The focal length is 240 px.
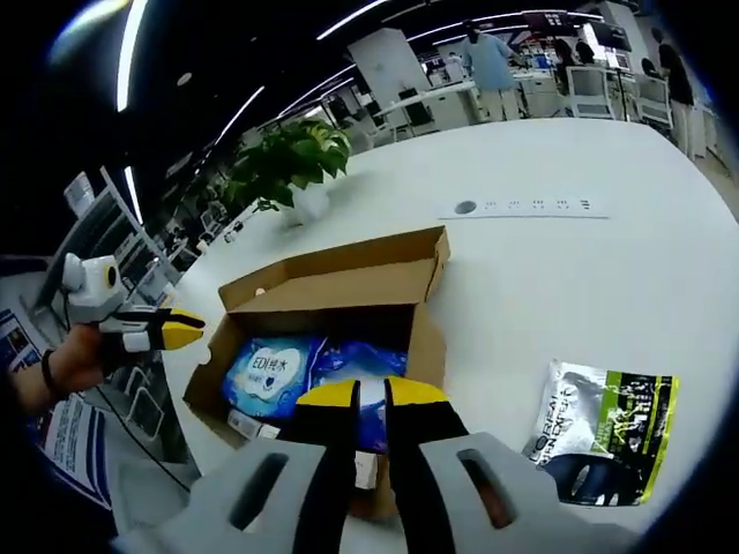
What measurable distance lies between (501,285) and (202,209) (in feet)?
20.863

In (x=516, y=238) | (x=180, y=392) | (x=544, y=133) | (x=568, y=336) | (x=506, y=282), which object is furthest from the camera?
(x=544, y=133)

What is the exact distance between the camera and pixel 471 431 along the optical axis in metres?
0.160

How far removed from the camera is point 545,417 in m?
0.134

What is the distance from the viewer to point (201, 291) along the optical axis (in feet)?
2.543

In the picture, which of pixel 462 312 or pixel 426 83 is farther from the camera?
pixel 426 83

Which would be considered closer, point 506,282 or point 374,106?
point 506,282

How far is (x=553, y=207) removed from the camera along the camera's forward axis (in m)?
0.284

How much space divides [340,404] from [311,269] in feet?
1.138

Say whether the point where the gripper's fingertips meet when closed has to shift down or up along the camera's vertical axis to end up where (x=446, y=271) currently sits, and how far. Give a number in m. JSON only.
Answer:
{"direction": "up", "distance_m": 0.057}

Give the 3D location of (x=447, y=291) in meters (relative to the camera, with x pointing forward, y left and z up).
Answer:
(0.282, -0.092, -0.022)

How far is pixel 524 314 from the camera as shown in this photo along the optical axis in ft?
0.690

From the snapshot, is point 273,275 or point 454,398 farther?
point 273,275

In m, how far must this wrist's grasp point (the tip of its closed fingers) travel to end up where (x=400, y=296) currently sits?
0.083

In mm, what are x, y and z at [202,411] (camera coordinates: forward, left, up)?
(226, 224, -185)

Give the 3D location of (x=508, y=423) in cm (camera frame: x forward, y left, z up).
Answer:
(14.9, -11.4, -12.4)

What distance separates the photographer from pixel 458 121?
7.685 feet

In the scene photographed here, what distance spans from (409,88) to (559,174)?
5.226 m

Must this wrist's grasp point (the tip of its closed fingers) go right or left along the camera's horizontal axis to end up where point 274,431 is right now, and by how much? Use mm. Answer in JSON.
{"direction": "left", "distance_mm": 96}

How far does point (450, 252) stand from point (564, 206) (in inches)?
8.03

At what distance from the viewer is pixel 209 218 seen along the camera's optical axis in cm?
448.0

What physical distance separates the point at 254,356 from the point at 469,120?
3132 millimetres

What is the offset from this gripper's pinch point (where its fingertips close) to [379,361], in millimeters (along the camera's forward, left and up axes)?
(59, 4, -16)

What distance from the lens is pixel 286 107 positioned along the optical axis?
4.705 metres

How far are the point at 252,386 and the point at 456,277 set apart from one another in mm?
291

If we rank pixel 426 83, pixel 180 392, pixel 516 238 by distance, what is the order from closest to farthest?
1. pixel 516 238
2. pixel 180 392
3. pixel 426 83

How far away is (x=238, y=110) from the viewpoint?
407.1 cm
